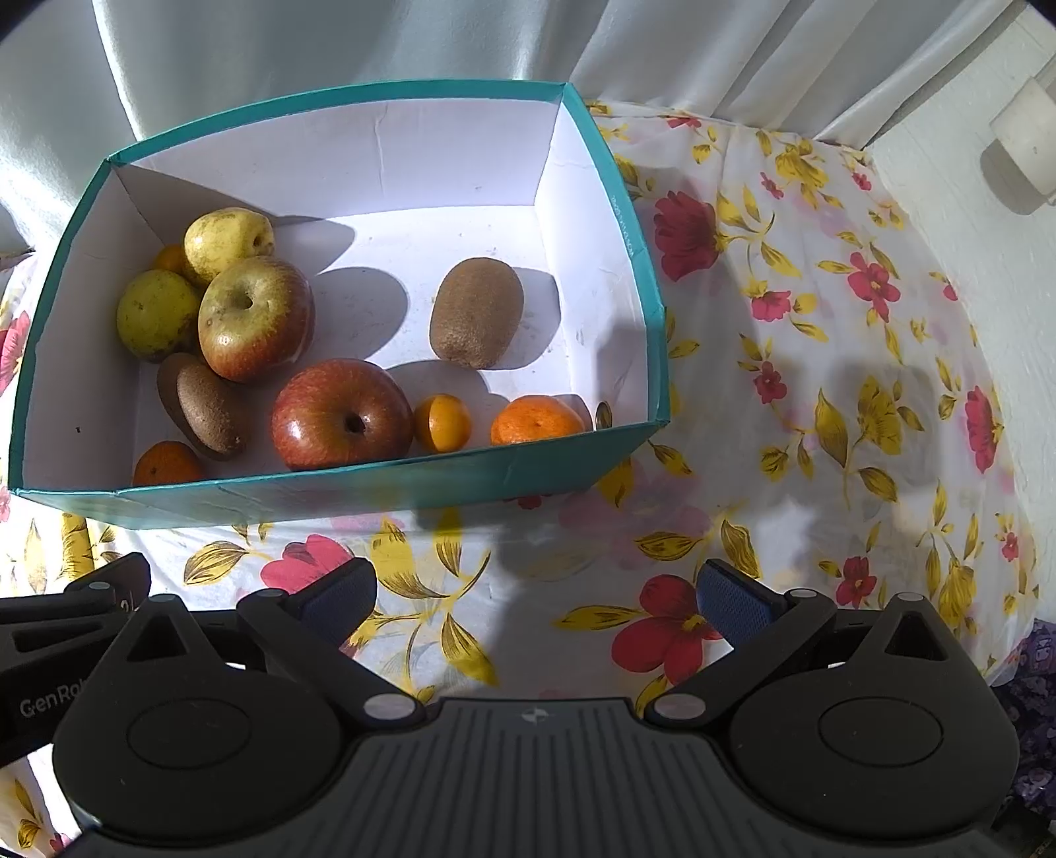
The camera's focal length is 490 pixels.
Suppose the frame were flipped horizontally; would the small orange fruit at 529,418 then be rightward of the red apple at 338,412?
no
A list of the two items meant to run from left to right was accidentally written right to left. Which item heads that mistaken list, the small orange fruit at 529,418 or the red apple?
the small orange fruit
